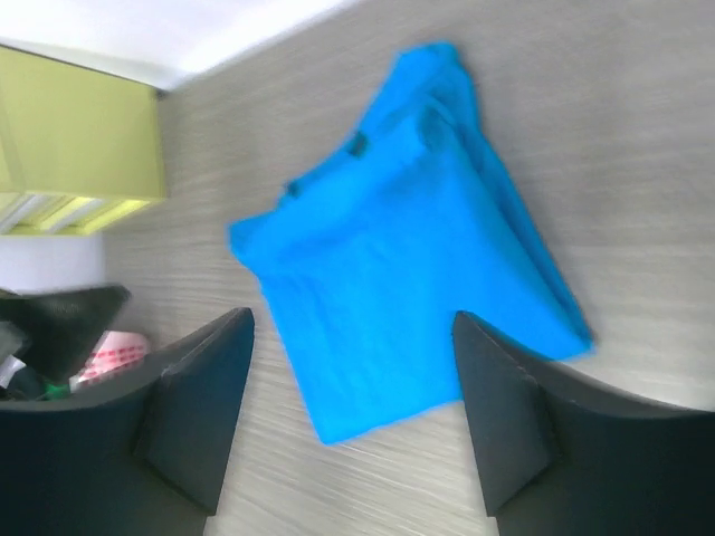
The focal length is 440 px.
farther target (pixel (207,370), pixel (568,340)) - Pixel (568,340).
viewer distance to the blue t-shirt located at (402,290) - 0.298 metres.
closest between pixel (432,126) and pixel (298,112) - Pixel (432,126).
